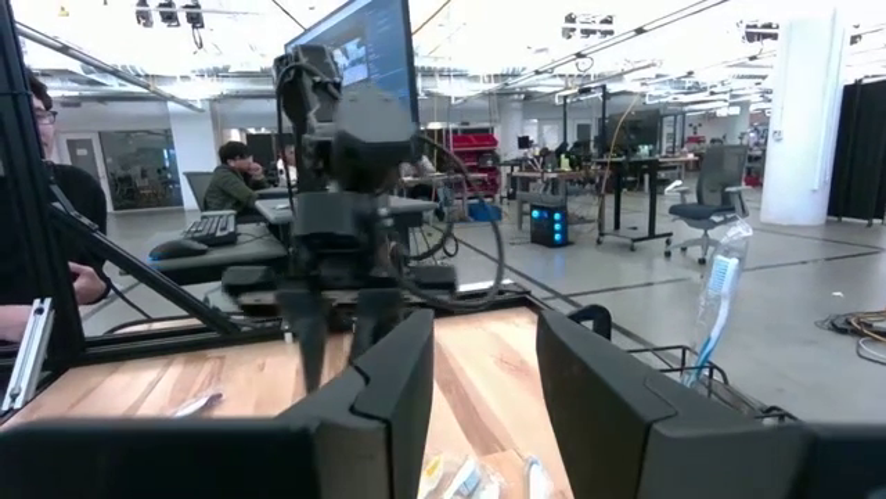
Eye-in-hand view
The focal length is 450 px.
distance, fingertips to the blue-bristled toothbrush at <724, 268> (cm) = 31.0
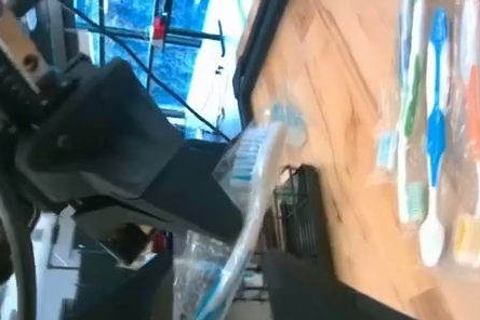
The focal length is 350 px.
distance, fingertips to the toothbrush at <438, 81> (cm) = 23.8
